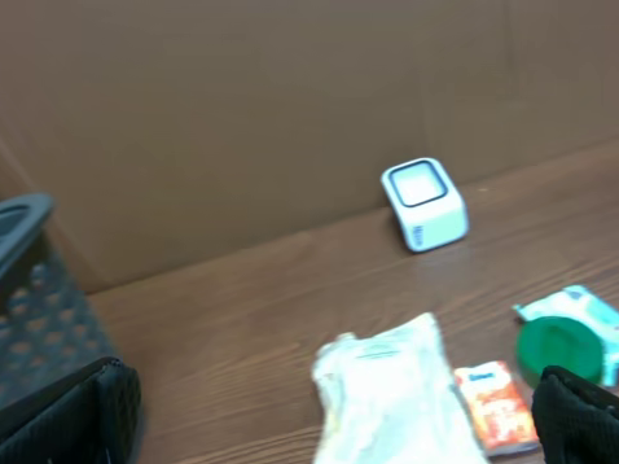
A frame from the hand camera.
The gap from the gripper tips to the orange packet is around 33 centimetres.
The gap from the gripper tips to the basket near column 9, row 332 is around 33 centimetres.
